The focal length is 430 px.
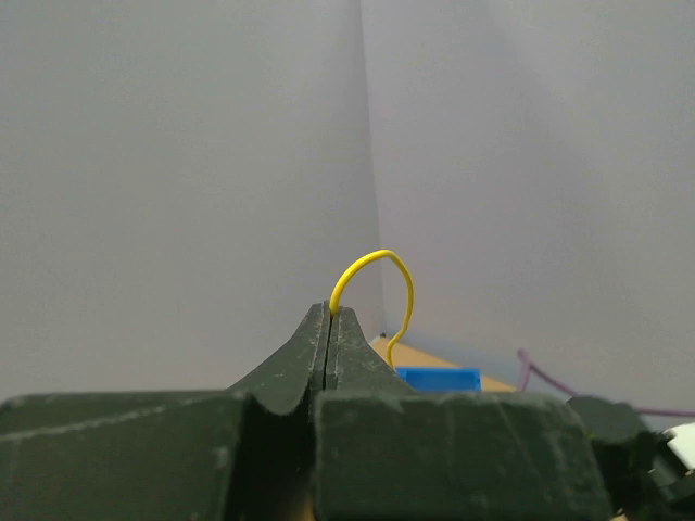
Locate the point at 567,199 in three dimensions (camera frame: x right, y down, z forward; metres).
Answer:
(0.385, -0.120, 0.749)

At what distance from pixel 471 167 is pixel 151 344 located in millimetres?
675

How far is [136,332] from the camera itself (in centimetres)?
66.8

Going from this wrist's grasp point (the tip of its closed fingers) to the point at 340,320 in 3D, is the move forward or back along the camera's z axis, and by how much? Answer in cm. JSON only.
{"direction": "back", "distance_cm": 2.5}

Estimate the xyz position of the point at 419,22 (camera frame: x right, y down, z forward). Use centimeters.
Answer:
(13.4, -47.5, 82.0)

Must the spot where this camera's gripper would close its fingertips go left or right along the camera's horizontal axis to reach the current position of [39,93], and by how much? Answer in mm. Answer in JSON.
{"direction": "left", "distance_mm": 369}

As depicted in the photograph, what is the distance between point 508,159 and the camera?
2.609ft

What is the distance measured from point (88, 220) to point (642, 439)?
2.240 ft

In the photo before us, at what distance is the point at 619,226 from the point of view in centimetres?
70.8

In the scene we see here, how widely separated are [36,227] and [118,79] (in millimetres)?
222

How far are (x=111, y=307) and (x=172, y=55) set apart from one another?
1.249ft

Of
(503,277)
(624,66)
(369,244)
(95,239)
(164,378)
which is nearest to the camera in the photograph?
(95,239)

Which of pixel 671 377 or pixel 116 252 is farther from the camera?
pixel 671 377

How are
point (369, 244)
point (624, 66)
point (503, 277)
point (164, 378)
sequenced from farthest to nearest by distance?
point (369, 244) → point (503, 277) → point (164, 378) → point (624, 66)

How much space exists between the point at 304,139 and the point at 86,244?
0.43 m

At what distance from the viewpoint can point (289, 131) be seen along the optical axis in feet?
2.62

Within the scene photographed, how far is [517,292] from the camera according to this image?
0.88m

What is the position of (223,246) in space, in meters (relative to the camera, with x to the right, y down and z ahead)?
(-0.225, -0.035, 0.751)

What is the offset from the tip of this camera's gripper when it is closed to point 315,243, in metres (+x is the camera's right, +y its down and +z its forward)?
(-0.070, -0.066, 0.771)

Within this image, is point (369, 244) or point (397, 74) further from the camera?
point (369, 244)

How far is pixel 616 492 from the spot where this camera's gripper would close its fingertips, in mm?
395

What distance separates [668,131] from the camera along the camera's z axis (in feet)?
2.04

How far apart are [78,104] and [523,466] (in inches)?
26.03

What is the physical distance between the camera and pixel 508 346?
3.058 feet

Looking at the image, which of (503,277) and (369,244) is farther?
(369,244)

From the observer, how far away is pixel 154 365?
70.6cm

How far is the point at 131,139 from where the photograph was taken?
59.6 centimetres
